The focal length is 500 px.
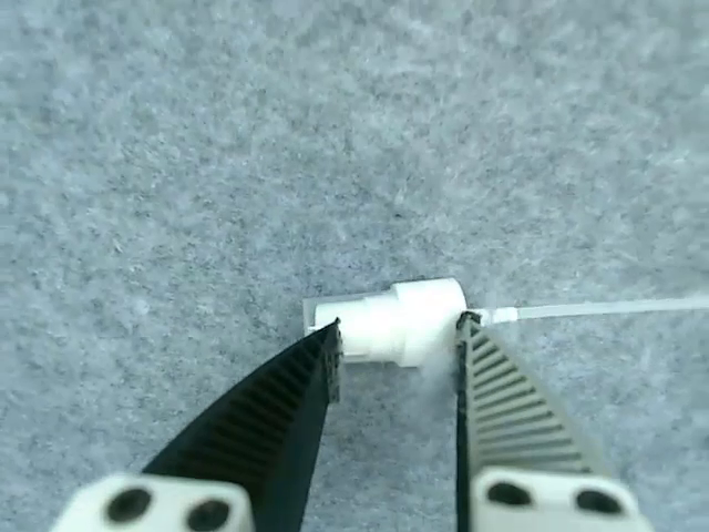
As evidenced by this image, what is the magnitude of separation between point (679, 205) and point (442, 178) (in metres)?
0.048

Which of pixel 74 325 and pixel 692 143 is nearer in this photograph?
pixel 692 143

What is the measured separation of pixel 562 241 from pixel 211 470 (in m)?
0.083

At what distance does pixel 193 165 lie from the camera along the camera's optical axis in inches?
4.09

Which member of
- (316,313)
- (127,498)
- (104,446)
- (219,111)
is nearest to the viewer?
(127,498)

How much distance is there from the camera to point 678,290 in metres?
0.114

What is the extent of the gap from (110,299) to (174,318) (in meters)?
0.016

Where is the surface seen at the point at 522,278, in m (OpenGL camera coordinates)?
(0.039, -0.003, -0.115)

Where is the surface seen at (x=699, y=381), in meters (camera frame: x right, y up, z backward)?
(0.090, -0.030, -0.131)

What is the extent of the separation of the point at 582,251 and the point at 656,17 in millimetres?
47

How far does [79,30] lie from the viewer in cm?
8.9

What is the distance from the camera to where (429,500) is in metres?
0.175

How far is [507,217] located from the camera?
0.347 feet

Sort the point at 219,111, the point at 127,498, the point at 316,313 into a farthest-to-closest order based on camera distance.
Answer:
1. the point at 316,313
2. the point at 219,111
3. the point at 127,498

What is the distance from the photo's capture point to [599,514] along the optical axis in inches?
2.75

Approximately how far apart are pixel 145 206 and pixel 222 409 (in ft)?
0.156

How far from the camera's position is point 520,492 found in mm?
74

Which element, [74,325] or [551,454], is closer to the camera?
[551,454]

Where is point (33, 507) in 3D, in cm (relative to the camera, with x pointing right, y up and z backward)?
(-13.0, -9.8, -20.2)

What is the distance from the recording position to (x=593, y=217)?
0.342 ft

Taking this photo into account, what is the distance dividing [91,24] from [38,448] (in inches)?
5.94

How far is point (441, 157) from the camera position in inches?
3.89

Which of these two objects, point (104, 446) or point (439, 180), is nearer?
point (439, 180)
